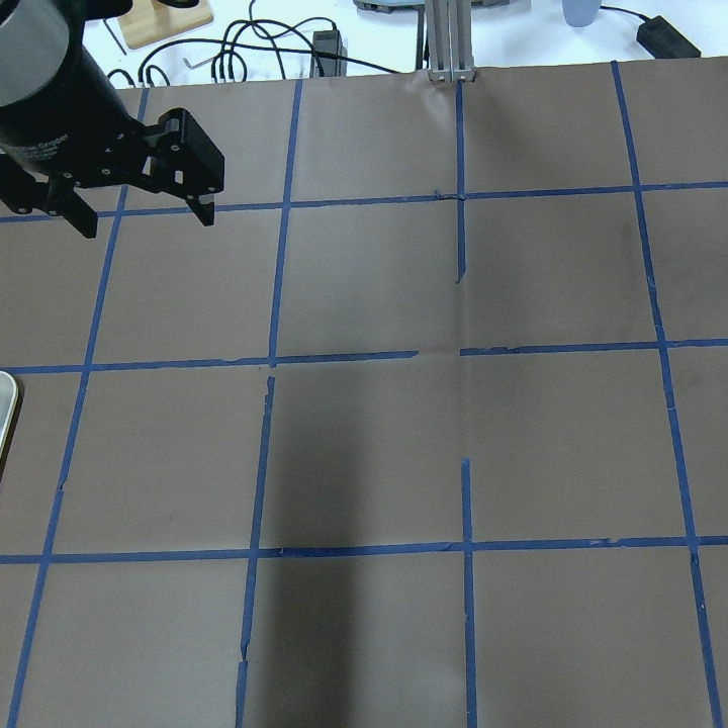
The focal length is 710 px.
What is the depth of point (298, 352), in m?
0.899
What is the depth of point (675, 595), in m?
0.751
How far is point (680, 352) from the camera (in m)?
0.866
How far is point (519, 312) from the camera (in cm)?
90.4
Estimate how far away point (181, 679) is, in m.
0.744
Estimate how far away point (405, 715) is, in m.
0.717
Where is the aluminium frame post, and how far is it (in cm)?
(449, 22), 97.0 cm
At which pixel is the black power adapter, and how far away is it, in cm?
(660, 39), 115.5 cm
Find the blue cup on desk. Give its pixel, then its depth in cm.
(579, 13), 118.6 cm
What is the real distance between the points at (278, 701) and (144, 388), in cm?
40.8
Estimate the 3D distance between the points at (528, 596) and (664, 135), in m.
0.659
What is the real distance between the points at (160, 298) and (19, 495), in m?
0.293
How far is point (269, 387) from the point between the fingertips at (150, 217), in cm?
36.2
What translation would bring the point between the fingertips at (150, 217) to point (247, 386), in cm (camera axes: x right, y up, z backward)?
-2.0, -14.1, -33.3
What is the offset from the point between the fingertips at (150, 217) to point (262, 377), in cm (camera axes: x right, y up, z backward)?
-0.4, -13.0, -34.2
